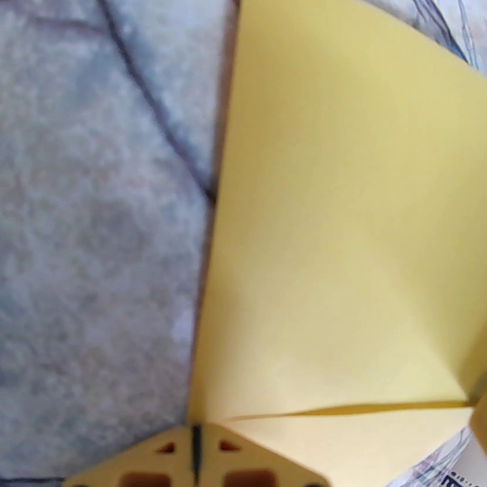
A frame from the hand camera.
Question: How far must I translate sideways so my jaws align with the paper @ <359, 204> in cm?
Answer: right 4.4 cm

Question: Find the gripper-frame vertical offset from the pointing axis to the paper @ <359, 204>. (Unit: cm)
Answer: up 5.3 cm

